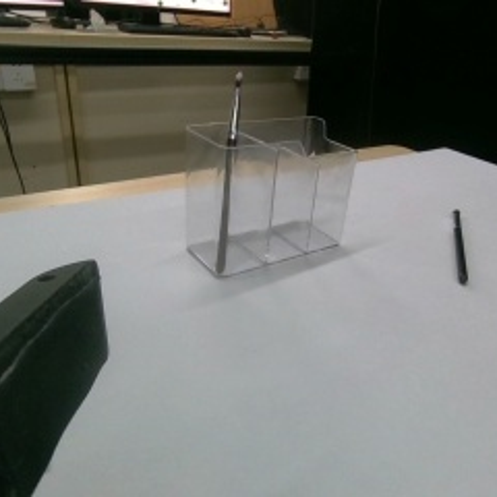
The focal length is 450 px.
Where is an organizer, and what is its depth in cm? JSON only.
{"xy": [284, 172], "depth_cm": 32.3}
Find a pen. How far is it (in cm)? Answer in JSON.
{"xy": [458, 230], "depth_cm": 43.6}
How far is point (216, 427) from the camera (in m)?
0.220
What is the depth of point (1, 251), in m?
0.345
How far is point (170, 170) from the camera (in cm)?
169.4
